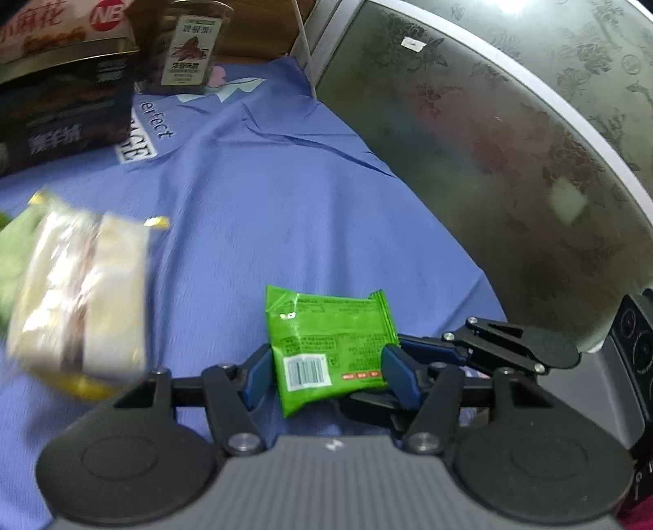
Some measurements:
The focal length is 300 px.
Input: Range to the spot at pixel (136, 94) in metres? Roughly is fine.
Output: 0.27 meters
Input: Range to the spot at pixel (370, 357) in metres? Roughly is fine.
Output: 0.15 meters
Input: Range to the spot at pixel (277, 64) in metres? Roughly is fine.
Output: 0.44 meters
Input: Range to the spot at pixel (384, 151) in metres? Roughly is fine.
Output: 0.49 meters
